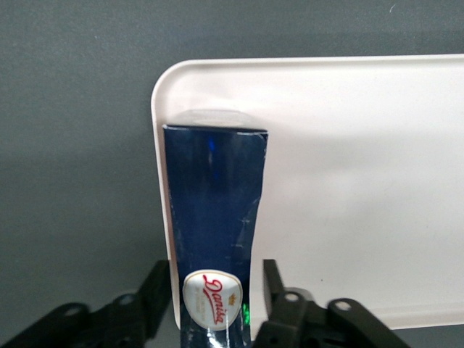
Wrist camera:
The tray near column 348, row 188 right of the gripper? Write 1 for yes and 0 for no. -> 1
How far is it, along the gripper's heading, from the fingertips to the tray near column 348, row 188, in centimetres? Answer in a sentence. -> Ignoring sideways offset, the tray near column 348, row 188 is ahead of the fingertips along the gripper's axis by 9.4 centimetres.
What vertical jog, in the gripper's frame, puts the fingertips in line with the tray near column 348, row 188, in centimetres? Answer in a sentence. -> In tool coordinates, the vertical delta from the gripper's pointing axis to the tray near column 348, row 188 is 2.7 centimetres up.
